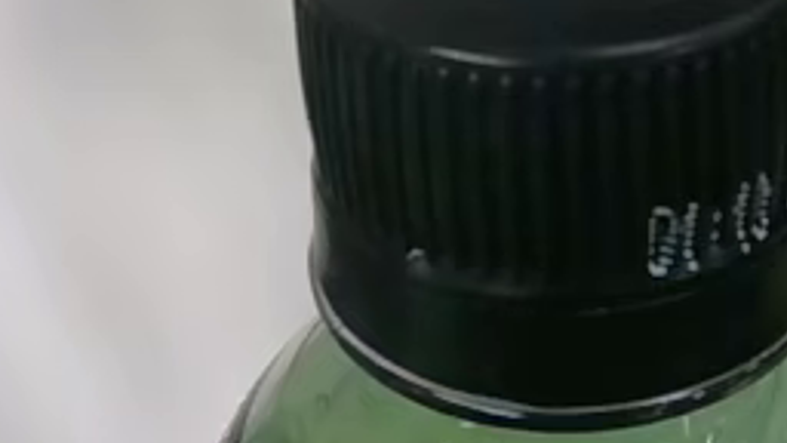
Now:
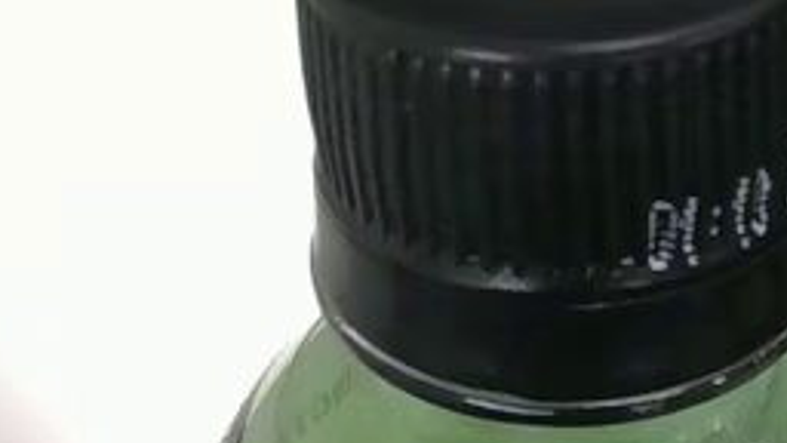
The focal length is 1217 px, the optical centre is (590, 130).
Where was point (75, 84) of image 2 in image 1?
out of view
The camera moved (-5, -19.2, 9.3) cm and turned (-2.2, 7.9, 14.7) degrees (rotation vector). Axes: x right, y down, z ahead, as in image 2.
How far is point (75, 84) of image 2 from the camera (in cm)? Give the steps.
In image 1: out of view, so can't triangulate
Depth: about 54.3 cm
